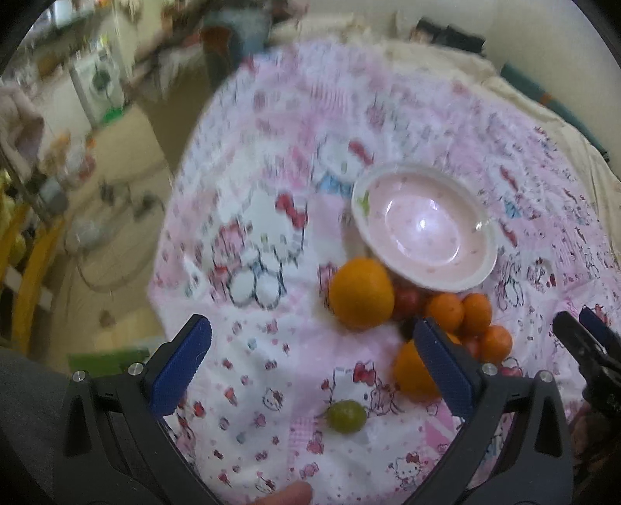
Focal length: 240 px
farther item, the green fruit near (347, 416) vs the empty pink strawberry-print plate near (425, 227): the empty pink strawberry-print plate
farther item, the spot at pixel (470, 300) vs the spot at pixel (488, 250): the spot at pixel (488, 250)
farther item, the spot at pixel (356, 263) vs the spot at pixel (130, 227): the spot at pixel (130, 227)
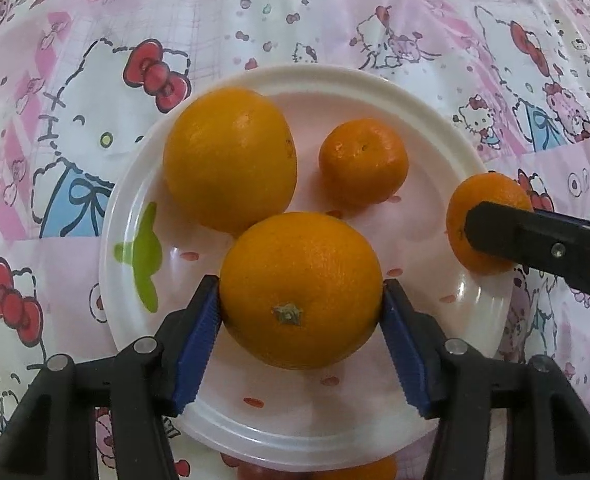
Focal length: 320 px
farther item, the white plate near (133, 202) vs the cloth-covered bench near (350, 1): the cloth-covered bench
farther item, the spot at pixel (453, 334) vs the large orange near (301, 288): the spot at pixel (453, 334)
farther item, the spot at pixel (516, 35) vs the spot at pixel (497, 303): the spot at pixel (516, 35)
